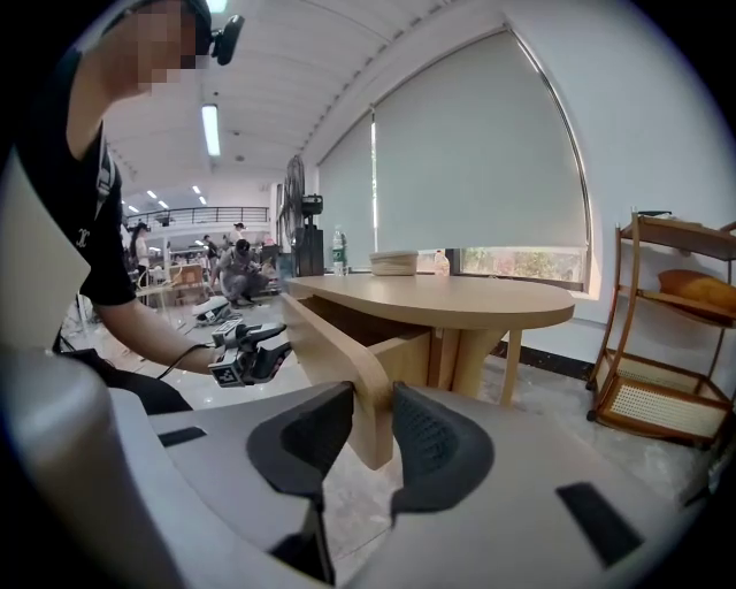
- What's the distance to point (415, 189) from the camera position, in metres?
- Roughly 1.506 m.
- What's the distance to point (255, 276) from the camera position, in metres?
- Roughly 2.546 m.
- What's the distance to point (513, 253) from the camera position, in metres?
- Roughly 1.040 m.
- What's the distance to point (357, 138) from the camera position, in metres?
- Roughly 2.117 m.
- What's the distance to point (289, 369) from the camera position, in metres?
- Roughly 0.862 m.
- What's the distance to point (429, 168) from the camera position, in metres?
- Roughly 1.345 m.
